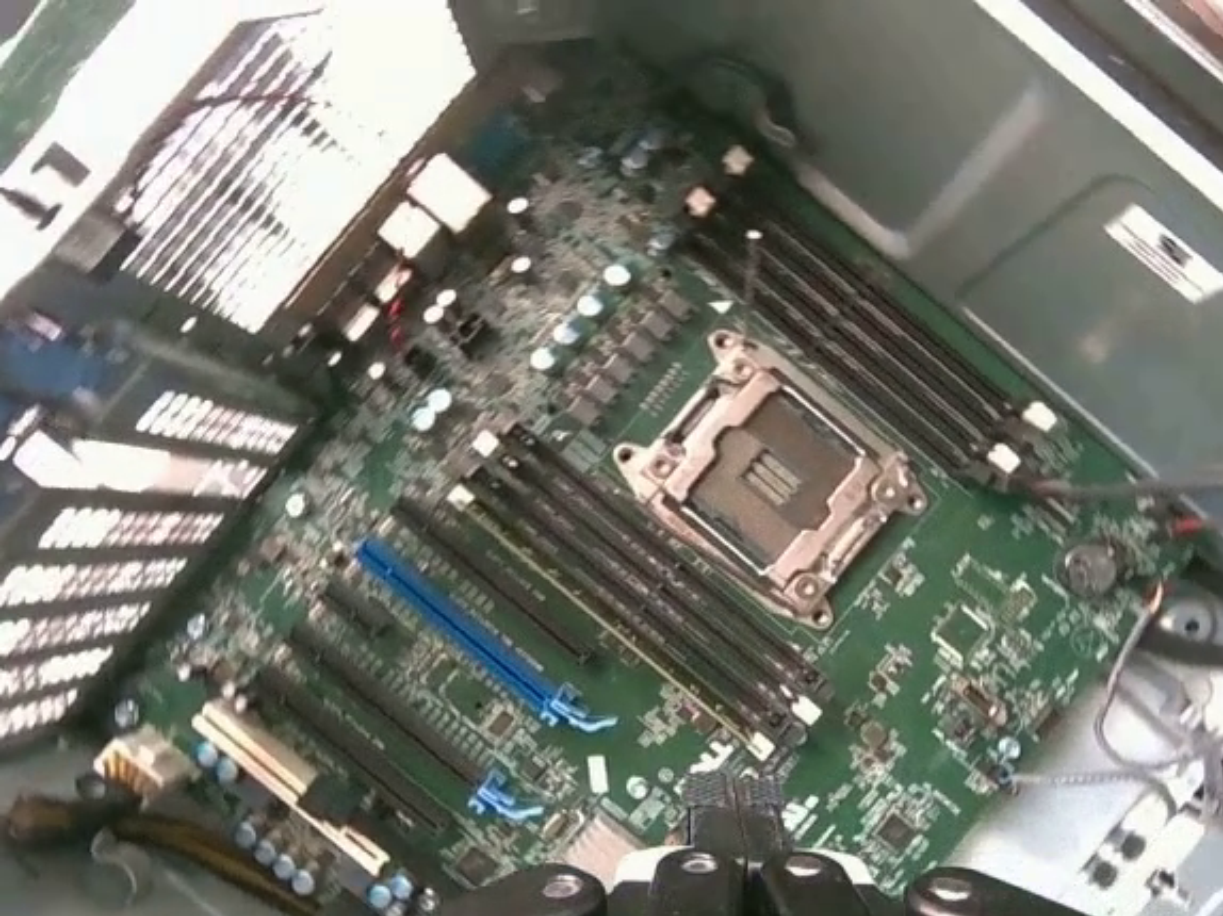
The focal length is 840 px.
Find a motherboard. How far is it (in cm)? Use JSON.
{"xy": [655, 510], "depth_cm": 31.2}
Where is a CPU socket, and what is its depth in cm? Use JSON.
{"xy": [763, 473], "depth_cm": 31.5}
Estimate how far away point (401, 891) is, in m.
0.304
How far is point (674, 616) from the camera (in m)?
0.313
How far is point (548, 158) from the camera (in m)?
0.315
